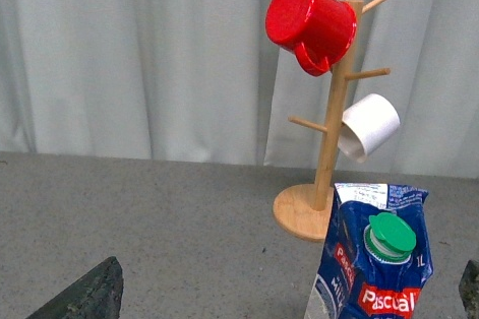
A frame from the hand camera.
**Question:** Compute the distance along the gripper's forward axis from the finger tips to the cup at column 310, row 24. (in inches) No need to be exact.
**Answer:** 13

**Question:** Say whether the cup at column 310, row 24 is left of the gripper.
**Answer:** No

